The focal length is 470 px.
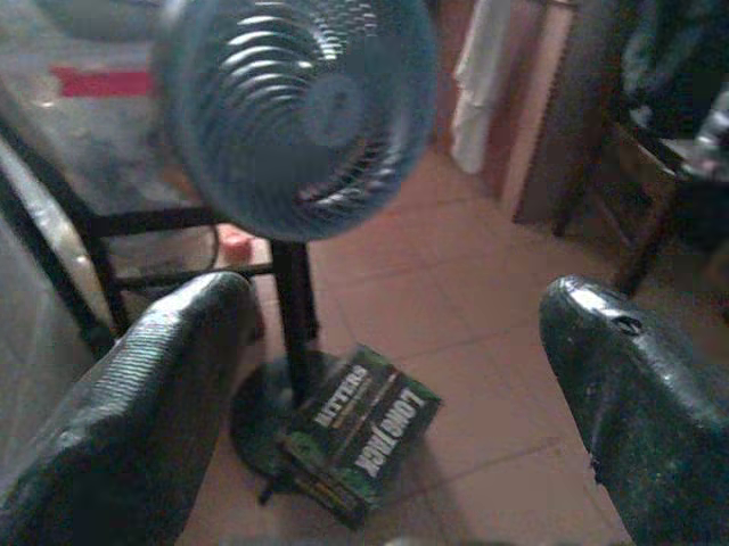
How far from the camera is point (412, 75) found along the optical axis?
42.5cm

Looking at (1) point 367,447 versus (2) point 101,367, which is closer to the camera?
(2) point 101,367

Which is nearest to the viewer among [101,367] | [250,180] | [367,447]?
[101,367]

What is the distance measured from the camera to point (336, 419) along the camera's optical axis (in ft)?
2.413

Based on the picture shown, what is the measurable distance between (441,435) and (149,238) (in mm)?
637

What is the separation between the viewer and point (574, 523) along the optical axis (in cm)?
77.3

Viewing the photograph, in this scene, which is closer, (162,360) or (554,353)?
(162,360)

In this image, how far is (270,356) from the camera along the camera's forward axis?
3.261 feet

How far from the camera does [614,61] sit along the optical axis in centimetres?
106.0

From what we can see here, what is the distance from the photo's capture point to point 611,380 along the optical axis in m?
0.074

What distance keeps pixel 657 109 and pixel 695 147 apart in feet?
0.557

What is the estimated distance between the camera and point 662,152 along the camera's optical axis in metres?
0.899

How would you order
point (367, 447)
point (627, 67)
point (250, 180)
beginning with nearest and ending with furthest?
point (250, 180) < point (367, 447) < point (627, 67)

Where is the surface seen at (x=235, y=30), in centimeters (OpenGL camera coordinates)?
(-9.4, 16.9, -32.2)

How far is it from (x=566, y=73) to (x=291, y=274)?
0.889 meters

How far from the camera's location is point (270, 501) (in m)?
0.789

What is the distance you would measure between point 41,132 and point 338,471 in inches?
23.91

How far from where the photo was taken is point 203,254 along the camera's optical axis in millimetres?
949

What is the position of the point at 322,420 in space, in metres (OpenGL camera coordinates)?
(-0.074, -0.234, -0.733)

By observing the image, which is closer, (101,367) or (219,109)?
(101,367)

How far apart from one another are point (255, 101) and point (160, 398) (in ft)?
1.069

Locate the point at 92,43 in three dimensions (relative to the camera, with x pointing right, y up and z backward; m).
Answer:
(-0.320, 0.264, -0.534)

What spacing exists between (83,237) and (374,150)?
1.762 ft
